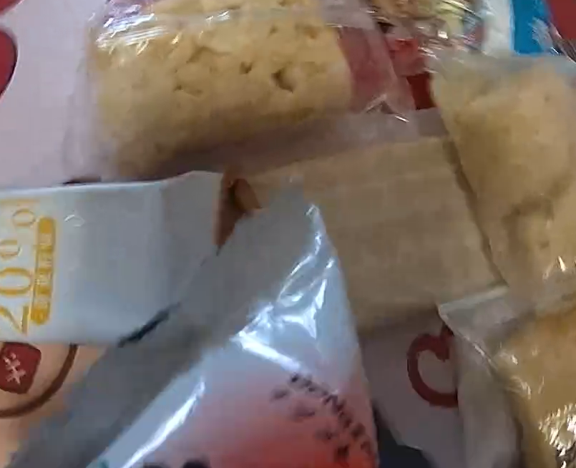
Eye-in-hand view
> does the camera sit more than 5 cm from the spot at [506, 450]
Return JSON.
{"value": true}
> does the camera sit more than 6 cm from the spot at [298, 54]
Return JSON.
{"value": true}
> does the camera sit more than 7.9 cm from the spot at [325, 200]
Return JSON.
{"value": true}
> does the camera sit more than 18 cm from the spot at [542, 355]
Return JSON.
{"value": false}
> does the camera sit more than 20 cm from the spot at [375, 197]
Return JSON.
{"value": false}
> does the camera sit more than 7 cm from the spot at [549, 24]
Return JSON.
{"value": true}
